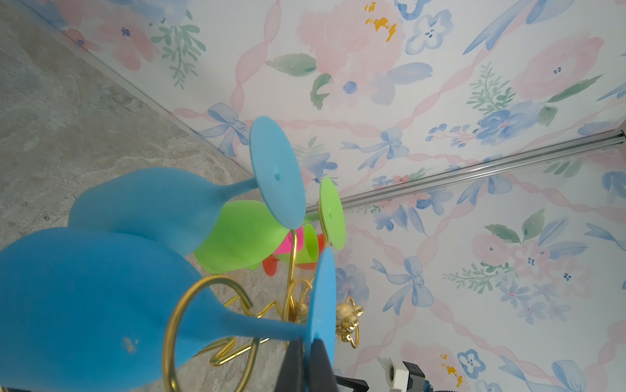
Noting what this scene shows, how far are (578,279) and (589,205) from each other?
0.191 m

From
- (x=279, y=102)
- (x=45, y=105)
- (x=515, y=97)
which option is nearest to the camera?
(x=45, y=105)

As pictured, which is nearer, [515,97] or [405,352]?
[515,97]

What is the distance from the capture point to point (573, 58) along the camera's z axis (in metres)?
0.527

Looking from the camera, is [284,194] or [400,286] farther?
[400,286]

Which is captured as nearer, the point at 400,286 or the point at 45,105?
the point at 45,105

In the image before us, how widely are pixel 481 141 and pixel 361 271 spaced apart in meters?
0.508

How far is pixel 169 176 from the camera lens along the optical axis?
0.199 meters

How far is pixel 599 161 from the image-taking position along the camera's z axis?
74.7cm

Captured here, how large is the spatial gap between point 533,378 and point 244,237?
2.598 ft

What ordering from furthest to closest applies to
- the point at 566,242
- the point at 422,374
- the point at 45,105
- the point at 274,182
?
the point at 566,242 > the point at 422,374 > the point at 45,105 > the point at 274,182

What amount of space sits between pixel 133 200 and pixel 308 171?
61.8 centimetres

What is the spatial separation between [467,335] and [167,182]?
0.830 meters

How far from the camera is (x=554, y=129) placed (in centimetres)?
71.6

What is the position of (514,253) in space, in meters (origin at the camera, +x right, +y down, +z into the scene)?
(0.562, 0.151, 0.744)

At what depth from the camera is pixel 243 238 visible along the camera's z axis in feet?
0.941

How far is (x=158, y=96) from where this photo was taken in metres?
0.486

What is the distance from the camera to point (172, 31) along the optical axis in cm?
39.2

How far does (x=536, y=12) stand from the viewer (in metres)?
0.439

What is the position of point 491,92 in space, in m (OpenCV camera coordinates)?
(0.382, -0.207, 0.582)

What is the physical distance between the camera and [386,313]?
2.673 feet

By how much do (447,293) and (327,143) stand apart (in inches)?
21.21

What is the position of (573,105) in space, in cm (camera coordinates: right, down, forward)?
(61.1, -19.7, 64.2)
